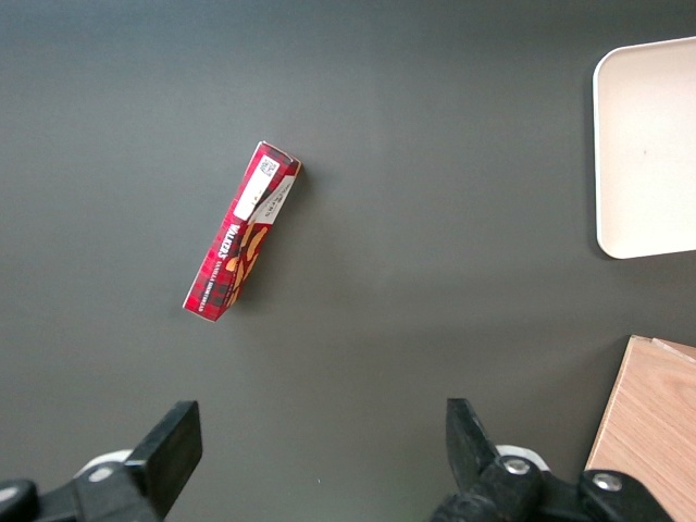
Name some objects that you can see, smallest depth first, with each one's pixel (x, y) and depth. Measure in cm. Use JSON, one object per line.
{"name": "red Walkers cookie box", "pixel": [271, 173], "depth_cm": 44.6}
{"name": "white plastic tray", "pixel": [645, 95], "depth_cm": 53.3}

